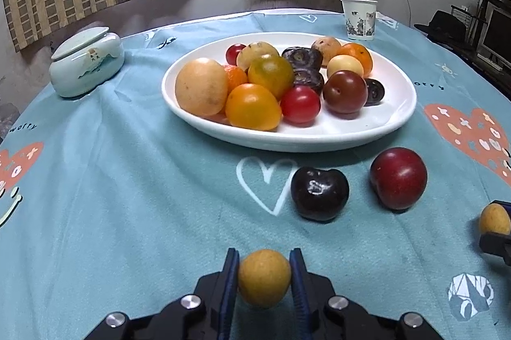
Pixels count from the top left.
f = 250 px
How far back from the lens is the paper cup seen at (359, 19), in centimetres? 35.6 centimetres
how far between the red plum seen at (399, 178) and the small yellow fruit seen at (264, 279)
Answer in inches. 3.9 inches
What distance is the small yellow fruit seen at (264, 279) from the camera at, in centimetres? 10.2 centimetres
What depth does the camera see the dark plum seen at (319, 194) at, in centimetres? 14.0 centimetres
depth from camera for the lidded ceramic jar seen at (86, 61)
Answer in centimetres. 25.8 centimetres
